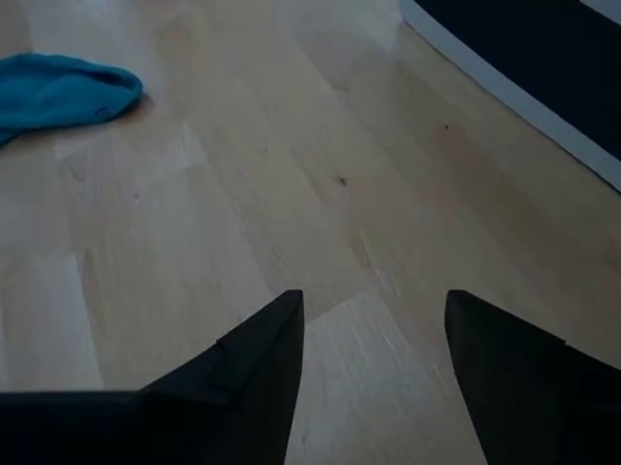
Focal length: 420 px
The point at x=599, y=256 lies at roughly eighteen centimetres from the camera.
The point at x=404, y=100 has a depth from the camera of twenty-six centimetres.
Compared with the point at x=417, y=313, the point at x=205, y=288 is farther from the lens by three centimetres.
